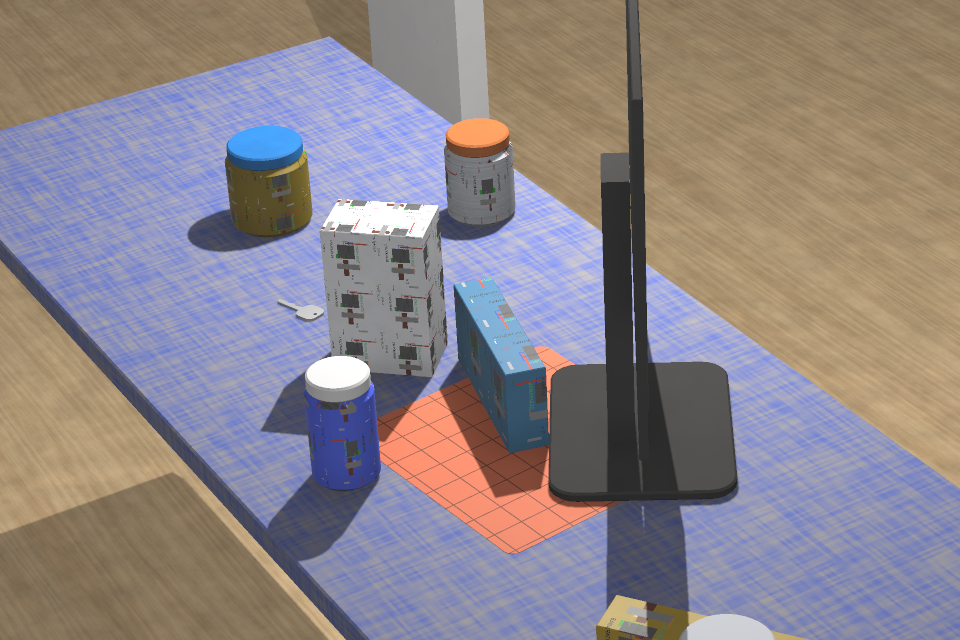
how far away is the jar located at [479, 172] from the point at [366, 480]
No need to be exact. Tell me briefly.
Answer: The point at [366, 480] and the jar located at [479, 172] are 0.5 m apart.
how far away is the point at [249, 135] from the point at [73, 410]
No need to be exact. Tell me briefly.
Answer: The point at [73, 410] and the point at [249, 135] are 1.4 m apart.
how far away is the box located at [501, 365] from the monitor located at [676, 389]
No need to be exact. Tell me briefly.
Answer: The monitor located at [676, 389] and the box located at [501, 365] are 0.2 m apart.
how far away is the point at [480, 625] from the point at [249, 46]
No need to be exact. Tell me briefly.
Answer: The point at [249, 46] and the point at [480, 625] are 3.2 m apart.
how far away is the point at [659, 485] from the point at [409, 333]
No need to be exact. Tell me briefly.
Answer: The point at [409, 333] and the point at [659, 485] are 0.3 m apart.
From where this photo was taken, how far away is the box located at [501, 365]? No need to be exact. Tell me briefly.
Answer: The camera sees the box located at [501, 365] at a depth of 2.3 m.
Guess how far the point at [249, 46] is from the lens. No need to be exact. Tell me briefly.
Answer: In camera coordinates, the point at [249, 46] has a depth of 5.2 m.
